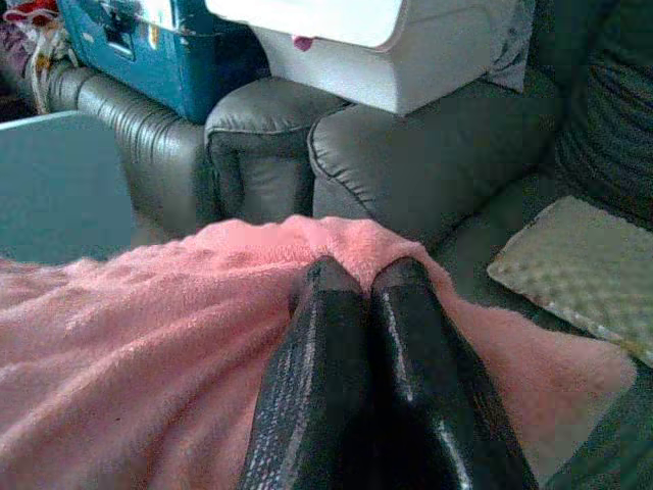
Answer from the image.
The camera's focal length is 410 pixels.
Estimate the real-world distance between the spot at pixel (257,115) and the spot at pixel (253,308).
[A] 115.9 cm [B] 63.2 cm [C] 212.6 cm [D] 34.5 cm
[B] 63.2 cm
Estimate the real-world distance between the spot at pixel (65,437) and the spot at pixel (130,456).
1.2 cm.
Estimate the real-world distance between the spot at pixel (257,331) and the spot at pixel (534,444).
[A] 9.2 cm [B] 6.4 cm
[B] 6.4 cm
